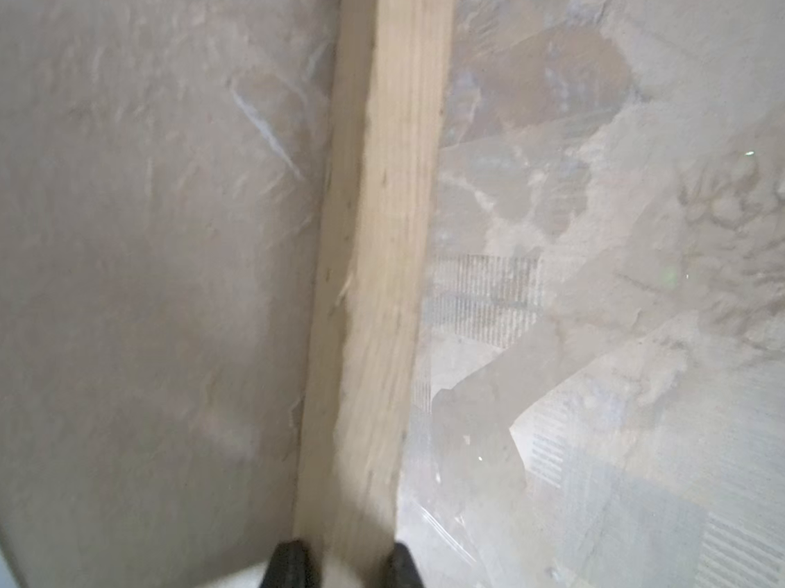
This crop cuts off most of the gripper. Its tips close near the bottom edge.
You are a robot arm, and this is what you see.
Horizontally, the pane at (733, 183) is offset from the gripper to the right.
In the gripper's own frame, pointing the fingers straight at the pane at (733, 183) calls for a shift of 11.6 centimeters right and 5.7 centimeters up.
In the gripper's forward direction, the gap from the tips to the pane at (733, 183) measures 7.2 centimeters.
